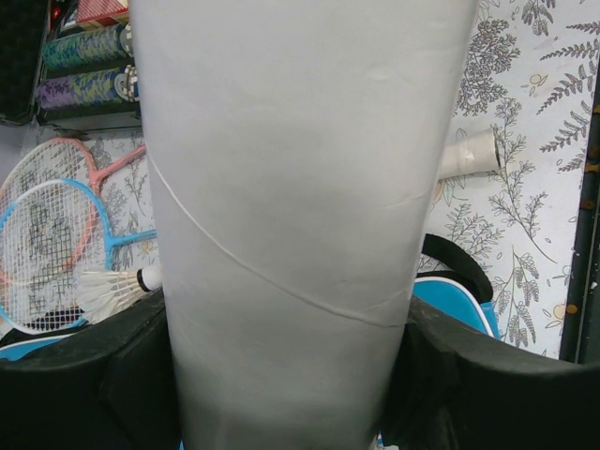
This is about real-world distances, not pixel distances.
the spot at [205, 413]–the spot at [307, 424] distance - 2.4 cm
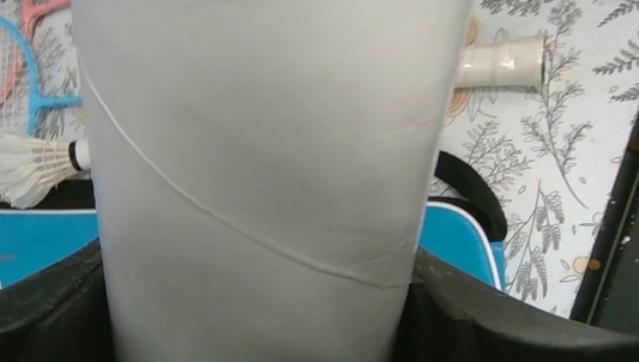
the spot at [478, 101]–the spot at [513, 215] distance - 7.6 cm
